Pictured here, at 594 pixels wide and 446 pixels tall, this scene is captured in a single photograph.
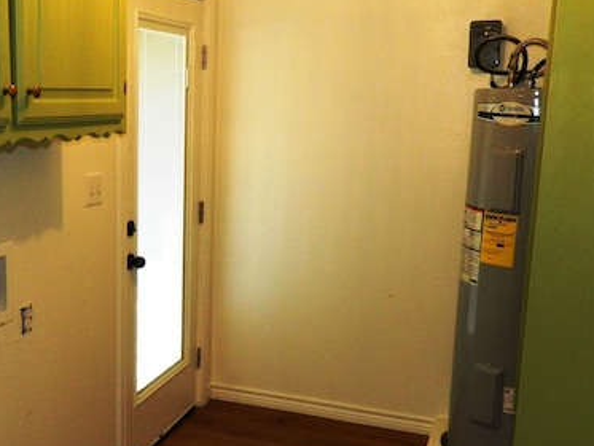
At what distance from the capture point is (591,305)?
223 centimetres

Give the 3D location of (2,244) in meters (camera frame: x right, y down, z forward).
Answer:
(-0.87, 0.06, 2.23)

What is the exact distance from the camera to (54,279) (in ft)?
8.32

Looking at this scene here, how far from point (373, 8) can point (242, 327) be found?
1665 millimetres

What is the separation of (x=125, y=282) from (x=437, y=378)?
159cm

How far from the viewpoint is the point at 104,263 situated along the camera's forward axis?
285 centimetres

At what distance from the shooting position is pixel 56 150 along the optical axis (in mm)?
2474

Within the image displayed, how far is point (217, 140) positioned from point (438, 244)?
45.7 inches

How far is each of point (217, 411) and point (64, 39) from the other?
242 cm

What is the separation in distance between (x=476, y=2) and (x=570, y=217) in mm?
1529

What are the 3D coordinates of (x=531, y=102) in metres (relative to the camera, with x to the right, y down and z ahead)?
(0.85, -0.44, 2.93)

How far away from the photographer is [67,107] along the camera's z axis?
1965 millimetres

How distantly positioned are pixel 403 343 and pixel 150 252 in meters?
1.29

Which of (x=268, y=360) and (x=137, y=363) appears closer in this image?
(x=137, y=363)

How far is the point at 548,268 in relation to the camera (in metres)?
2.24

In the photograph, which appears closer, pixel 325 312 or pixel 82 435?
pixel 82 435

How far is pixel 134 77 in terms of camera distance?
2.94m

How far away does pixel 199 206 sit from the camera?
12.2ft

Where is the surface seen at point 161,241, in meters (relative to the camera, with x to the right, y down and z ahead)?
(-0.60, 0.08, 3.41)

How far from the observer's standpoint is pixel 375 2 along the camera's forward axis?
353 cm
